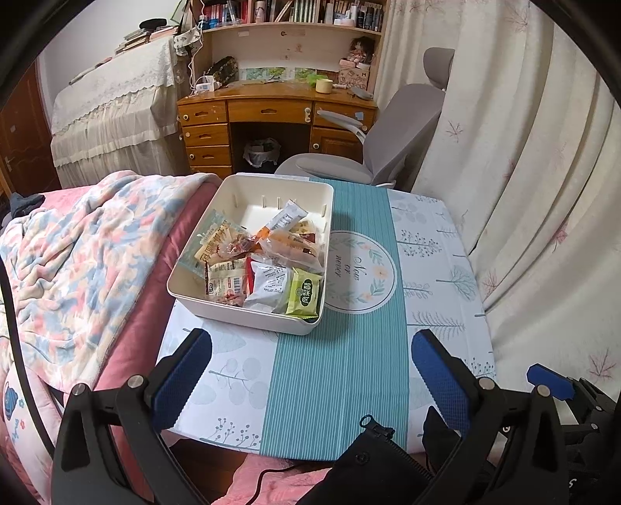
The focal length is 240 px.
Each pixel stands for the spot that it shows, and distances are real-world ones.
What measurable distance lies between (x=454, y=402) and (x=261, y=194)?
539 mm

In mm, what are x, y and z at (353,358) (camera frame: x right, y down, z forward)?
(75, 157, 367)

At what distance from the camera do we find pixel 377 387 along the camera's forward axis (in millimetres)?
339

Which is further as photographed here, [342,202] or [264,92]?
[264,92]

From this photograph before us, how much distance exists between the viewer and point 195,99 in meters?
1.032

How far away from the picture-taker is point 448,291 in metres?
0.459

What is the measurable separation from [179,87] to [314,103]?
89.5 cm

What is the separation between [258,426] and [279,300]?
0.197 m

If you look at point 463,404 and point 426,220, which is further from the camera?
point 426,220

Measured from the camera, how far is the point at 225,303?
34.1cm

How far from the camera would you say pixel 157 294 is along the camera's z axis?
1.904 feet

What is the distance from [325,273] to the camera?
1.179ft

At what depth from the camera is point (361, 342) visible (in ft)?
1.262

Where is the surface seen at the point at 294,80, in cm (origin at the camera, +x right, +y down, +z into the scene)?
(-9.6, -126.3, 130.1)

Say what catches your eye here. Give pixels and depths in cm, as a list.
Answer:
- tabletop (342,373): 35.1 cm
- white bin (248,315): 32.7 cm
- snacks (266,269): 36.2 cm

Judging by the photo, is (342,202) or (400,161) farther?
(400,161)

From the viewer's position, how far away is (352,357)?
14.48 inches

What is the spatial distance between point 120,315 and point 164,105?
130.8 centimetres
